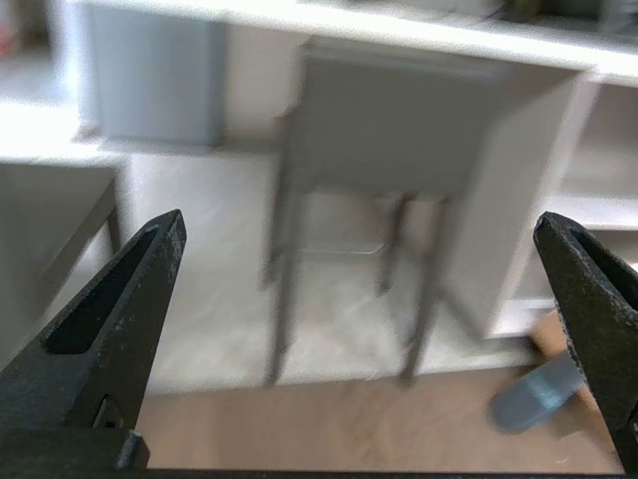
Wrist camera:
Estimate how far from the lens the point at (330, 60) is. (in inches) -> 28.0in
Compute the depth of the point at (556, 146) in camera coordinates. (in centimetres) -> 91.3cm
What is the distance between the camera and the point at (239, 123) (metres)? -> 2.465m
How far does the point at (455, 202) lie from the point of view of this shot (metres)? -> 0.865m
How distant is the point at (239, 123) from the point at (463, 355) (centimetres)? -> 178.9cm
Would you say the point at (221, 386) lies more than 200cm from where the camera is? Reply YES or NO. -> NO
